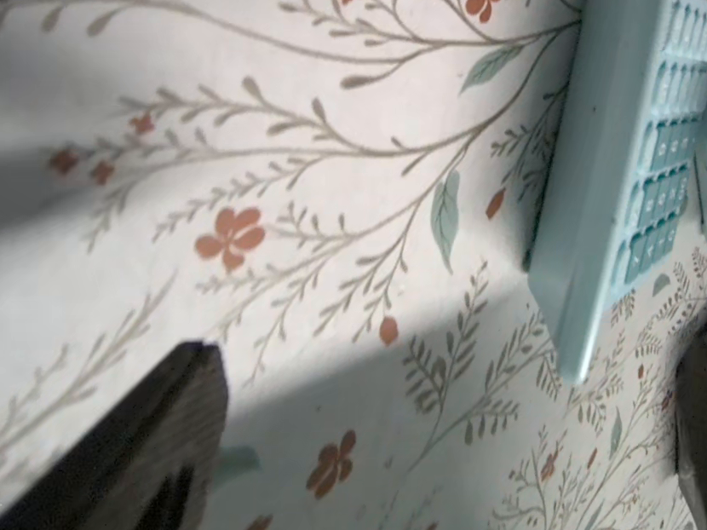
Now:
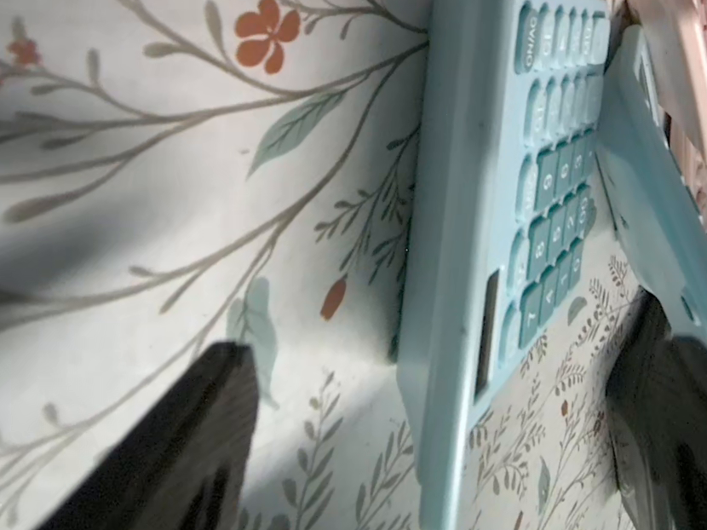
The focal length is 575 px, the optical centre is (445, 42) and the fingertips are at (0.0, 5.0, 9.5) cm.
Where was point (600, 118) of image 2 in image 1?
[706, 110]
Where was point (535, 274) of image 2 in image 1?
[642, 226]
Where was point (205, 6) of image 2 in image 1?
out of view
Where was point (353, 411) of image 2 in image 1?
[495, 298]
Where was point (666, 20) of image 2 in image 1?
out of view
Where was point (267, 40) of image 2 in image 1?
out of view
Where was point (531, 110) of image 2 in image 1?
[658, 84]
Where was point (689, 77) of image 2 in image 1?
out of view
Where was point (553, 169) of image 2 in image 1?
[666, 140]
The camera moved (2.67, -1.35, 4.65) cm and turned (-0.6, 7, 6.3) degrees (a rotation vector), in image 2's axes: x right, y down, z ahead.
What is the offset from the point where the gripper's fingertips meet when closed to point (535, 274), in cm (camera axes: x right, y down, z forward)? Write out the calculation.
In image 1: (642, 226)
Lens distortion: small
Without the rotation = (642, 226) rotated by (0.6, -7, -6.3) degrees = (584, 195)
Parallax in y = 195 - 274 = -79 px
Pixels from centre = 195 - 42 = 153 px
Depth = (focal length · move down - pixels from centre · move ahead) / parallax = (575 · (-1.35) - 153 · 4.65) / (-79) = (-776.25 - 711.45) / (-79) = -1487.7 / (-79) = 18.8 cm
Right of the camera ≈ 3.0 cm
Down from the camera ≈ 7.2 cm
Offset = (right, down, depth) - fingertips = (3.0, 7.2, 18.8) - (0.0, 5.0, 9.5) = (3.0, 2.2, 9.3) cm
Between the fingers? no
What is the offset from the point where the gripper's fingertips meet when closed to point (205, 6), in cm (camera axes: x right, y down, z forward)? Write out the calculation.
In image 1: out of view, so can't triangulate
Estimated depth ≈ 10.9 cm
Right of the camera = (x - centre x) · depth / focal length = (205 - 445) · 10.9 / 575 = -4.5 cm
Down from the camera = (y - centre y) · depth / focal length = (6 - 42) · 10.9 / 575 = -0.7 cm
Offset = (right, down, depth) - fingertips = (-4.5, -0.7, 10.9) - (0.0, 5.0, 9.5) = (-4.5, -5.7, 1.4) cm
Between the fingers? no
